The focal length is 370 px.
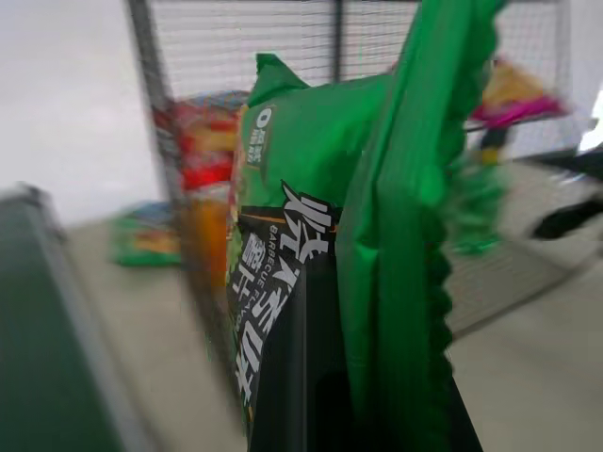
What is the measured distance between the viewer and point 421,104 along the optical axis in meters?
0.06

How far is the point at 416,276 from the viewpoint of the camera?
0.201 feet

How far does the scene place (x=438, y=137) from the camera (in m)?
0.06

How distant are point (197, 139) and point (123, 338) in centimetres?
24.8

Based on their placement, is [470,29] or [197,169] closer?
[470,29]

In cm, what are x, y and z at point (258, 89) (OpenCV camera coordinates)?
(-1.8, -6.1, 16.3)

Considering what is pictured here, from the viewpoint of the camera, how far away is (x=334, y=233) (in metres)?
0.09

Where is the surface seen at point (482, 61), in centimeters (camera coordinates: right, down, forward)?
(3.0, -2.8, 6.1)

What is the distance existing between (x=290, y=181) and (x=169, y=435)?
29.2cm

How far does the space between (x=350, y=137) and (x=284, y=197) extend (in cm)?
3.2

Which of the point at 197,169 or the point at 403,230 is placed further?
the point at 197,169

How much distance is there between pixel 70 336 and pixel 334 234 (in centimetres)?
32.6

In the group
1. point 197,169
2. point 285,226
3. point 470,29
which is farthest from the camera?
point 197,169

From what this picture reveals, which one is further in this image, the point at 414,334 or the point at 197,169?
the point at 197,169

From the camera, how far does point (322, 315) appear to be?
6.8 cm

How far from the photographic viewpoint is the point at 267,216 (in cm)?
12.5

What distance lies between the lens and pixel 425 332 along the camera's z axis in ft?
0.20

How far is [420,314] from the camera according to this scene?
62mm

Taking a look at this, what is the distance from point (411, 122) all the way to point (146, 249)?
20.20 inches

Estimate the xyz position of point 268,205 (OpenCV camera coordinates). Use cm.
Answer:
(-1.0, -0.8, 12.4)

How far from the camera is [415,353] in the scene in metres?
0.06

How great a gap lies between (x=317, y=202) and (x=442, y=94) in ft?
0.14

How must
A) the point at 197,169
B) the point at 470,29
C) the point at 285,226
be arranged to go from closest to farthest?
the point at 470,29
the point at 285,226
the point at 197,169
